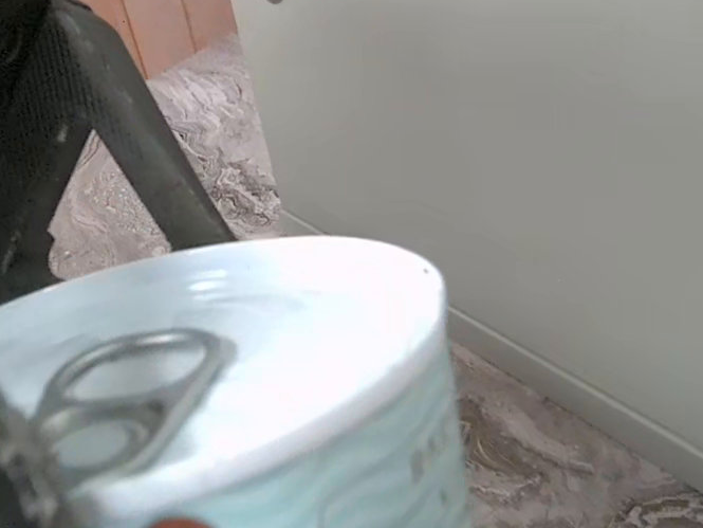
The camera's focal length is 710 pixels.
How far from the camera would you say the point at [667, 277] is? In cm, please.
26.1 centimeters.
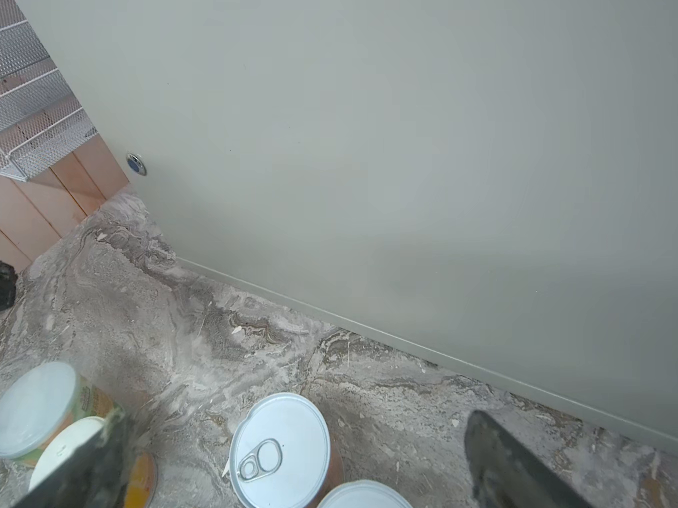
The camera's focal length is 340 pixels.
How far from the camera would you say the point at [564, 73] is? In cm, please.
14.2 centimeters.
